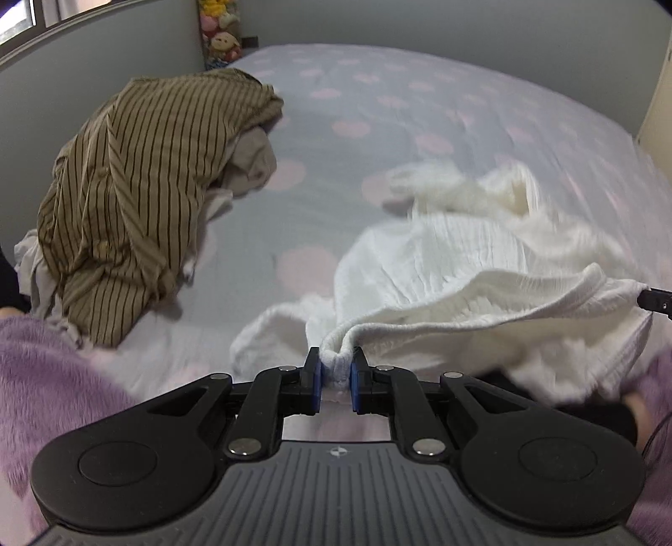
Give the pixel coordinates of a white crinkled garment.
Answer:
(475,269)

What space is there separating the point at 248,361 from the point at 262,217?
0.662 ft

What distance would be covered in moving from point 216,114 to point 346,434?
412 mm

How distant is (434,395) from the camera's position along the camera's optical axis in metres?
0.088

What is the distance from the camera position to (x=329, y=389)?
0.134 meters

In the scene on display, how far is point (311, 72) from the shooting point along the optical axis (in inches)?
28.19

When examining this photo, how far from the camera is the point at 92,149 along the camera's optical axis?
0.261 meters

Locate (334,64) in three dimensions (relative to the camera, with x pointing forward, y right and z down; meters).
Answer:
(0.767, -0.006, -0.639)

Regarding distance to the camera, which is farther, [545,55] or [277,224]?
[545,55]

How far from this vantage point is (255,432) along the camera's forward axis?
0.211 ft

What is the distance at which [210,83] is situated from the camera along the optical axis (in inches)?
15.03

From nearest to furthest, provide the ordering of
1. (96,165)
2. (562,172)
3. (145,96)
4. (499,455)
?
(499,455)
(96,165)
(145,96)
(562,172)

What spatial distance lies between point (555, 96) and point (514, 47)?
0.764 metres

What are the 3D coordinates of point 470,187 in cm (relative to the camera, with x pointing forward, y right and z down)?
(31.7, 14.9, -10.5)

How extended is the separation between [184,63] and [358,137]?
167.9 cm

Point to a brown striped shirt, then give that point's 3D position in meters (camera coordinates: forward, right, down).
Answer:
(143,185), at (0.274, -0.204, -0.101)

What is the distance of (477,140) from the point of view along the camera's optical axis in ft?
1.664

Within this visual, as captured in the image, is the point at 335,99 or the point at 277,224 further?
the point at 335,99

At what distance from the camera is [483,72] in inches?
35.24
